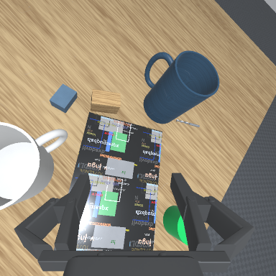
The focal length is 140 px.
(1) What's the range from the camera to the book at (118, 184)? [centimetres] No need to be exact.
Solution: about 23 centimetres
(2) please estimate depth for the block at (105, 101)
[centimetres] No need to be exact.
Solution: about 25 centimetres
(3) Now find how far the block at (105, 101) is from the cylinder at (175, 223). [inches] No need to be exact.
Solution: about 9 inches
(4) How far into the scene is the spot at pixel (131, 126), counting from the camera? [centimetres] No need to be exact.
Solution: about 26 centimetres
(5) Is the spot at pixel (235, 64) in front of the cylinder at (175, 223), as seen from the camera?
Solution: nope
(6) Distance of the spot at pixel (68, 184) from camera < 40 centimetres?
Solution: yep
